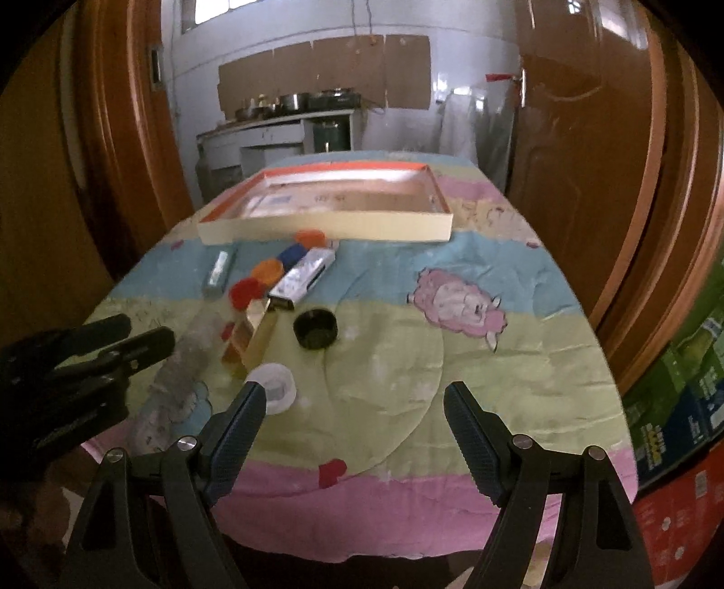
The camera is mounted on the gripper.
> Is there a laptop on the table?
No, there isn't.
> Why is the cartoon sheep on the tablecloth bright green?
The cartoon sheep isn't green; it's pink.
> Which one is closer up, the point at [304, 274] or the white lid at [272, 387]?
The white lid
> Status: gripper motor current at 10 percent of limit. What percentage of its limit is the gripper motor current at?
The gripper motor current is at 10 percent of its limit.
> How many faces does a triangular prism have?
Five faces.
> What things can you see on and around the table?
I can see a shallow tray, several colourful caps, a few small boxes, a patterned tablecloth, wooden doors and some pots in the background.
